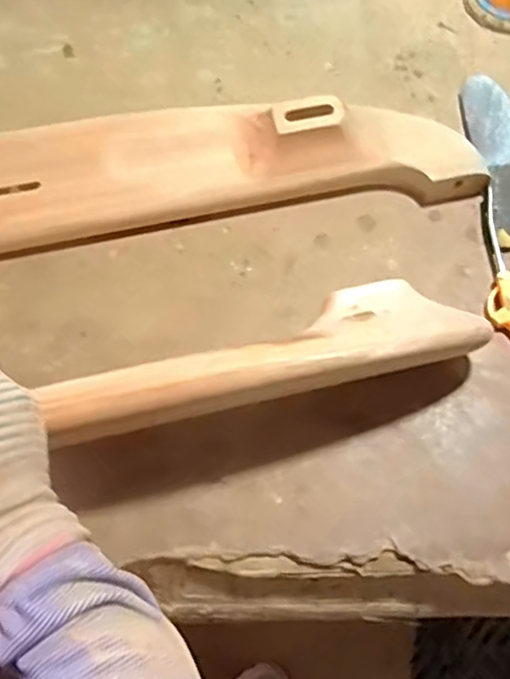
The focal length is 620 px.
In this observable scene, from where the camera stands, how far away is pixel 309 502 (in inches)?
21.23

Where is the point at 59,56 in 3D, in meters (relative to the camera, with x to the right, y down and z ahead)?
(-0.243, -0.352, 0.749)

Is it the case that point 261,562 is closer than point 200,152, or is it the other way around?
point 261,562

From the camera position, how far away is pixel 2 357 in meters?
0.61

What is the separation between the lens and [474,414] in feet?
1.85

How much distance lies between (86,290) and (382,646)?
3.100 ft

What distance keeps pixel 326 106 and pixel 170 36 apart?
286mm

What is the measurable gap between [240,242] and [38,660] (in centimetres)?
41.3

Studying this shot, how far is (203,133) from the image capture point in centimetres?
64.3

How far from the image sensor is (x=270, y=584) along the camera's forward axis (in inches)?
22.46

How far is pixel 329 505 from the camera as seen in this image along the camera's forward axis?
1.762ft

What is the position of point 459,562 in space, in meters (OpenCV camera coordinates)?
(0.169, 0.183, 0.517)

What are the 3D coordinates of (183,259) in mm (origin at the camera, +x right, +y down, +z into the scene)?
(-73, -83, 632)

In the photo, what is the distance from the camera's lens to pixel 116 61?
741 mm

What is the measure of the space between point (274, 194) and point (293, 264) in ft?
0.24

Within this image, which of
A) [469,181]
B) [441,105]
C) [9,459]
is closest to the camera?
[9,459]

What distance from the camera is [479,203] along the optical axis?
0.63 m

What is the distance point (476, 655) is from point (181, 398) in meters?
1.02

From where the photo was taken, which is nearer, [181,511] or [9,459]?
[9,459]

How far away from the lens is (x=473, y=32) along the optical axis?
0.72 m

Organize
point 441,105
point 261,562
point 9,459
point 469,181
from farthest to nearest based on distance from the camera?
point 441,105 > point 469,181 > point 261,562 > point 9,459

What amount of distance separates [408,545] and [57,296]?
40.7cm

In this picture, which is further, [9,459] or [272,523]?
[272,523]
